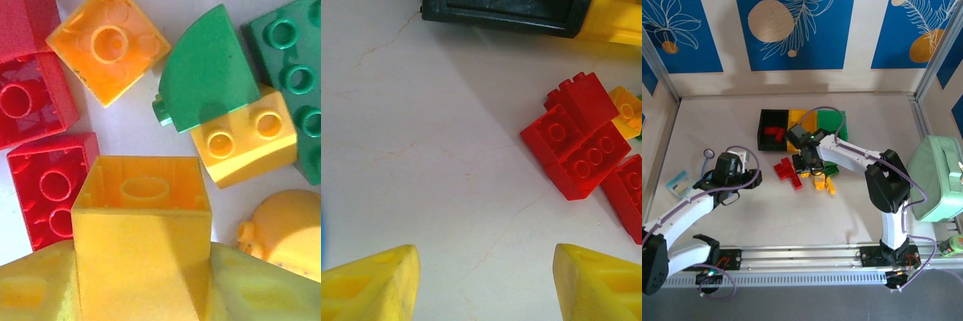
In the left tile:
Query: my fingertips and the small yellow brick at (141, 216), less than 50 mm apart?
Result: yes
